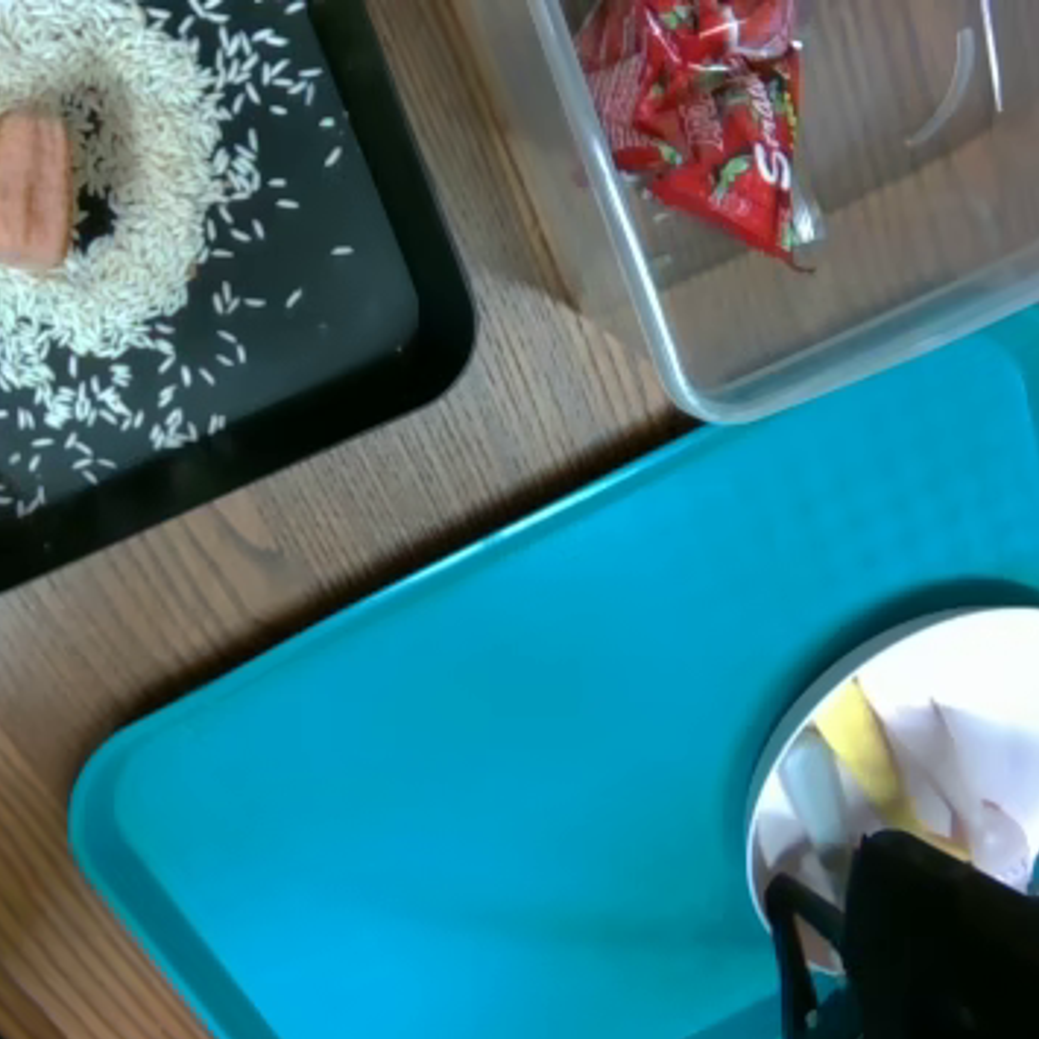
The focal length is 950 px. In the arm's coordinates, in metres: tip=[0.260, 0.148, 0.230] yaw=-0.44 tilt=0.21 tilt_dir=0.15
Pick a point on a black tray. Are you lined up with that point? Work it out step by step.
Black tray: pixel (340, 376)
Spot straight below the gripper: (274, 395)
Error right in the image ≈ 0.023 m
Error up in the image ≈ 0.006 m
Image right, in the arm's axes = (cos(yaw), sin(yaw)) = (cos(-0.44), sin(-0.44)) = (0.905, -0.426)
Image up, in the arm's axes = (-sin(yaw), cos(yaw)) = (0.426, 0.905)
Move = error right × image right + error up × image up = 0.023 × (0.905, -0.426) + 0.006 × (0.426, 0.905) = (0.023, -0.004) m
Target = tip + move = (0.260, 0.148) + (0.023, -0.004) = (0.283, 0.144) m
Distance to move = √(0.023² + (-0.004)²) = 0.023 m
Lined up (within 0.02 m)? 0.023 ≥ 0.02, so no
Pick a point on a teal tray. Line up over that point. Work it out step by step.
Teal tray: pixel (411, 835)
Spot straight below the gripper: (274, 395)
Error right in the image ≈ 0.050 m
Error up in the image ≈ -0.181 m
Image right, in the arm's axes = (cos(yaw), sin(yaw)) = (cos(-0.44), sin(-0.44)) = (0.905, -0.426)
Image up, in the arm's axes = (-sin(yaw), cos(yaw)) = (0.426, 0.905)
Move = error right × image right + error up × image up = 0.050 × (0.905, -0.426) + (-0.181) × (0.426, 0.905) = (-0.032, -0.185) m
Target = tip + move = (0.260, 0.148) + (-0.032, -0.185) = (0.228, -0.037) m
Distance to move = √((-0.032)² + (-0.185)²) = 0.188 m
Lined up to begin with (within 0.02 m)? 0.188 ≥ 0.02, so no
